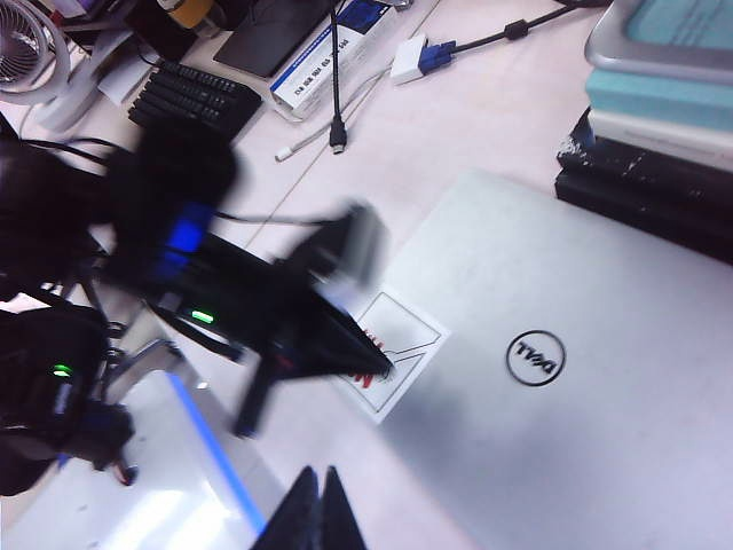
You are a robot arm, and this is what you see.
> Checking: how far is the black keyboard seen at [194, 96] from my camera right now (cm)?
Approximately 82.8 cm
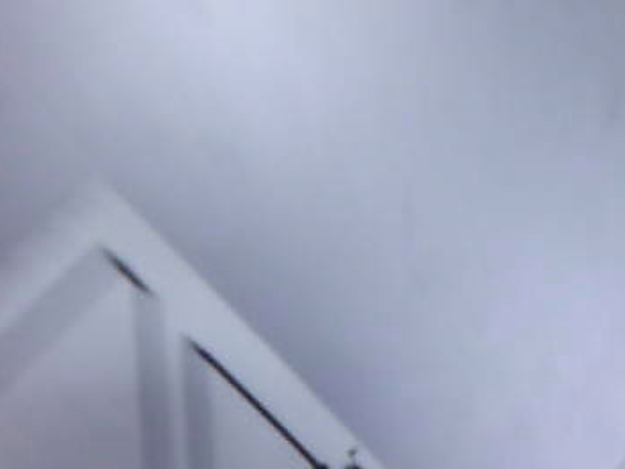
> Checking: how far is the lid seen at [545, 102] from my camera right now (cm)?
Approximately 13.0 cm
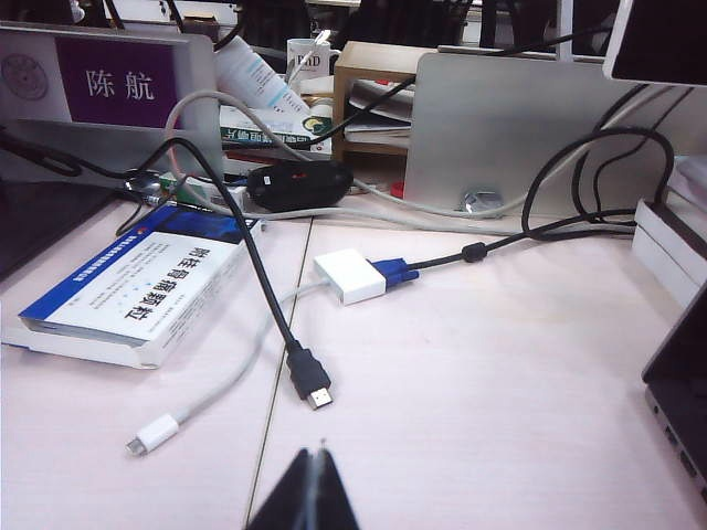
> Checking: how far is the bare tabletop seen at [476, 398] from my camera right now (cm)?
Approximately 31.2 cm
